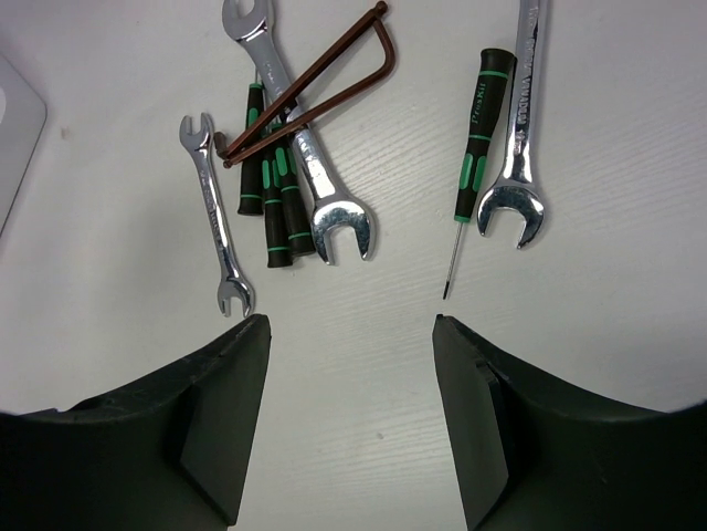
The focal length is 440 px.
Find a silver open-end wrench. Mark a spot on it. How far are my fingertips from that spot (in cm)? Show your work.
Where the fingertips would meet: at (349, 324), depth ≈ 14.9 cm
Silver open-end wrench: at (234, 284), depth ≈ 34.1 cm
Ahead = object depth − fingertip depth = 34.1 − 14.9 = 19.2 cm
Right of the fingertips ≈ -9.0 cm
Down from the fingertips ≈ -0.4 cm
Total distance = √(ahead² + right² + down²) = √(19.2² + (-9.0)² + (-0.4)²) = 21.2 cm
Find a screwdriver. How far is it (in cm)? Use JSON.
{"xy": [497, 61], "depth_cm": 23.6}
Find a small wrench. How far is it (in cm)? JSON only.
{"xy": [514, 193], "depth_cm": 24.6}
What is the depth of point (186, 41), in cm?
35.2
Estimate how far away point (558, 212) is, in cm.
23.9
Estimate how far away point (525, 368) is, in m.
0.094
